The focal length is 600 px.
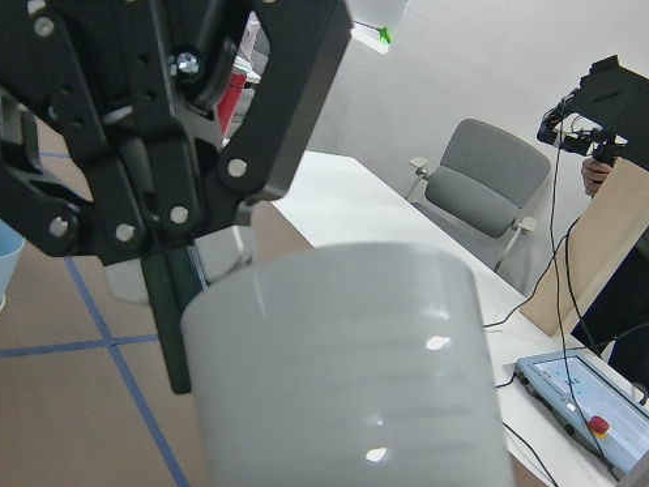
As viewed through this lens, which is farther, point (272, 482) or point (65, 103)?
point (65, 103)

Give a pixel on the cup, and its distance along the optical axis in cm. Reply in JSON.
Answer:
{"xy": [354, 413], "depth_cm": 12.8}

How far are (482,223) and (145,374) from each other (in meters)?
2.30

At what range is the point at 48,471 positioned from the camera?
464 mm

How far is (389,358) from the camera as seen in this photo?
13.1 cm

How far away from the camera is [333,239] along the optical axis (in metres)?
1.30

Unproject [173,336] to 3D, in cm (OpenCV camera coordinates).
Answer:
(-4.3, 2.6, 17.2)

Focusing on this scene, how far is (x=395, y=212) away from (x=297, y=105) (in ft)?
4.75

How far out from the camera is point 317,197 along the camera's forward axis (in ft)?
4.79

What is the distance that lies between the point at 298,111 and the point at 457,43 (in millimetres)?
3087

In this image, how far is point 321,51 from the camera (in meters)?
0.16

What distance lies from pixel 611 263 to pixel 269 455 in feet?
4.21

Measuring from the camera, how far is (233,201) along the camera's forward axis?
0.550ft

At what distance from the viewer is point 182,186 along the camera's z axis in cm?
16.6

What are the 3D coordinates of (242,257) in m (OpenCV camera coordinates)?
(-0.023, 0.004, 0.169)

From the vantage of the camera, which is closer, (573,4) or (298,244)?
(298,244)

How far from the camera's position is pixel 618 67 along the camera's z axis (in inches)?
48.27

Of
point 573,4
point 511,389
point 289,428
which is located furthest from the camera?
point 573,4
